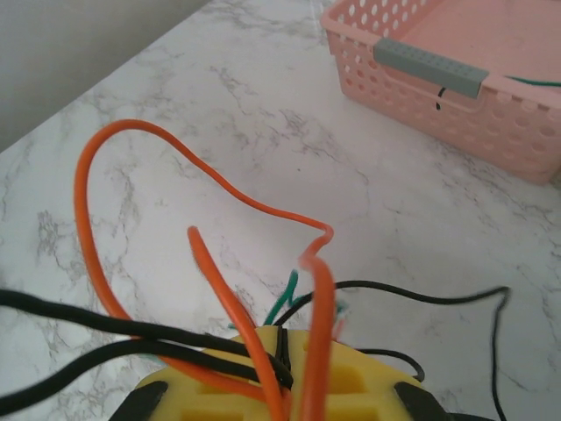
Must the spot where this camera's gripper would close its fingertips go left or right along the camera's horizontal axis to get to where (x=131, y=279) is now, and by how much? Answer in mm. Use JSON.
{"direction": "left", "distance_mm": 129}

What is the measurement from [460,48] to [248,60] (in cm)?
23.4

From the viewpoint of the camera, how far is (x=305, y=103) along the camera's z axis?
0.356m

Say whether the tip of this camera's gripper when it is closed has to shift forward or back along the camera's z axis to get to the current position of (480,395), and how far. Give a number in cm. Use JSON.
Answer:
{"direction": "forward", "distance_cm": 10.1}

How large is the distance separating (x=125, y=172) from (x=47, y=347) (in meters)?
0.181

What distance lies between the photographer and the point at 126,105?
0.442 meters

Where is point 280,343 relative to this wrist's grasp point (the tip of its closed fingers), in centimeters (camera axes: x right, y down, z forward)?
(-0.1, -0.5, -1.3)

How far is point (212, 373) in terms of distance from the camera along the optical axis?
0.231ft

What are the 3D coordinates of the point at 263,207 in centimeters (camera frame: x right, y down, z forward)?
(-1.5, -0.5, 30.0)

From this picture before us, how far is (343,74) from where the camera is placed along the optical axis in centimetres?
31.6

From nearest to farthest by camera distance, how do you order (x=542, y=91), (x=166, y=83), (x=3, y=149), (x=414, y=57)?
(x=542, y=91) → (x=414, y=57) → (x=166, y=83) → (x=3, y=149)

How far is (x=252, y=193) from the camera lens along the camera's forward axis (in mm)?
313

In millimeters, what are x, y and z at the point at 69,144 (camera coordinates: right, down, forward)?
(-263, -86, 429)

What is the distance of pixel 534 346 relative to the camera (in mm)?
200

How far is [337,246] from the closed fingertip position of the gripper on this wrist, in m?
0.177

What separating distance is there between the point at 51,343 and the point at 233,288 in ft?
0.534

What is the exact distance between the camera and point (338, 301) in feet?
0.795

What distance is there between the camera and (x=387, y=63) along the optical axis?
0.247 metres

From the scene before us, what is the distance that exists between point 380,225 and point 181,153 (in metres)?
0.220

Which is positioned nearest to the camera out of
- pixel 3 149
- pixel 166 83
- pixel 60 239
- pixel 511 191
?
pixel 511 191

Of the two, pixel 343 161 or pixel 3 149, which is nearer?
pixel 343 161

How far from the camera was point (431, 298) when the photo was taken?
0.227 metres

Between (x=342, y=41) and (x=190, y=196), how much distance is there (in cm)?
19.0

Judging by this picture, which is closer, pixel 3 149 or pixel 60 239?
pixel 60 239

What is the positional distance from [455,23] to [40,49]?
0.529 m

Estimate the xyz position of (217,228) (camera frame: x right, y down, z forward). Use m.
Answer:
(-0.055, 0.013, 0.302)

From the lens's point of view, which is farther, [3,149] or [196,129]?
[3,149]
